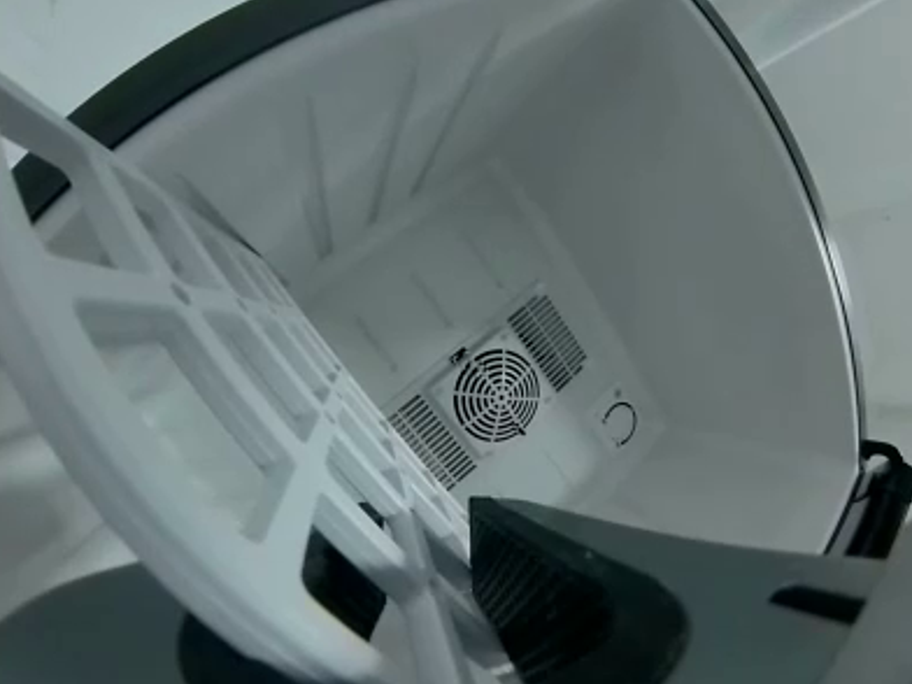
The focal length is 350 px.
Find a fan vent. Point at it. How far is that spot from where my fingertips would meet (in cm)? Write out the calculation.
Where the fingertips would meet: at (446, 482), depth ≈ 11.0 cm
Fan vent: at (494, 399), depth ≈ 30.0 cm
Ahead = object depth - fingertip depth = 30.0 - 11.0 = 19.0 cm
Right of the fingertips ≈ 5.5 cm
Down from the fingertips ≈ 1.5 cm
Straight-line distance = sqrt(ahead^2 + right^2 + down^2) = sqrt(19.0^2 + 5.5^2 + 1.5^2) = 19.8 cm
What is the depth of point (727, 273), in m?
0.19
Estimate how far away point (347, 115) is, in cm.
10.6
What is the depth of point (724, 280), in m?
0.19
